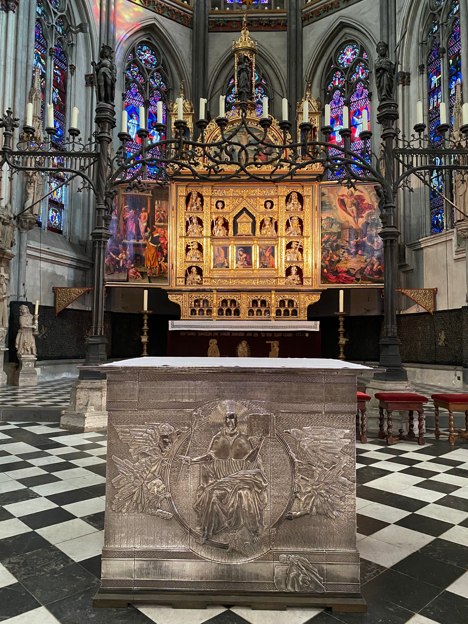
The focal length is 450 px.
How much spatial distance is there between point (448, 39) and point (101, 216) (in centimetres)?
1124

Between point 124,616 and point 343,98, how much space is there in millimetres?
16787

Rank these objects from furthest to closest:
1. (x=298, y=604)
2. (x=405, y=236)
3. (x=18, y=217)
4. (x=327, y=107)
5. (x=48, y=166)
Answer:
(x=405, y=236), (x=18, y=217), (x=48, y=166), (x=327, y=107), (x=298, y=604)

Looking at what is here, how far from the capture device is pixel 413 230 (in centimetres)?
1268

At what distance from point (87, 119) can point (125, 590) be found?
14036mm

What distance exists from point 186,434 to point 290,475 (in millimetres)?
559

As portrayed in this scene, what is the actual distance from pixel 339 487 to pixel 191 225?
31.8 feet

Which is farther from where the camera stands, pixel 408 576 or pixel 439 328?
pixel 439 328

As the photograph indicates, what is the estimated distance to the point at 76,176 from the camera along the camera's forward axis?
14.9 meters

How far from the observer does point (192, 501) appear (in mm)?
2242

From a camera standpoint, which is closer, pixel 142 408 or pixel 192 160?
pixel 142 408

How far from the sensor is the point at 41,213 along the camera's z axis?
12.2 meters

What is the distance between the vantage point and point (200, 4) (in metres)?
16.4

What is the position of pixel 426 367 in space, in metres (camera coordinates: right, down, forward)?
(4.72, 1.36, 11.01)

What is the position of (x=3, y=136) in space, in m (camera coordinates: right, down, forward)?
(-5.02, -3.81, 9.75)

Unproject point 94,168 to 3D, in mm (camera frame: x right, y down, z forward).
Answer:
(-2630, -2703, 8453)

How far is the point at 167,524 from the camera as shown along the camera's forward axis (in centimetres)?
223

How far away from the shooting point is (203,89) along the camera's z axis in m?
16.2

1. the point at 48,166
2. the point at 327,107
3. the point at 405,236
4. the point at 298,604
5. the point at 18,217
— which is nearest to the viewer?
the point at 298,604

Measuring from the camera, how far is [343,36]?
1550 cm

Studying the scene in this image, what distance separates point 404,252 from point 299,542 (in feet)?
39.3

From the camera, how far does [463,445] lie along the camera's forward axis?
5387 mm
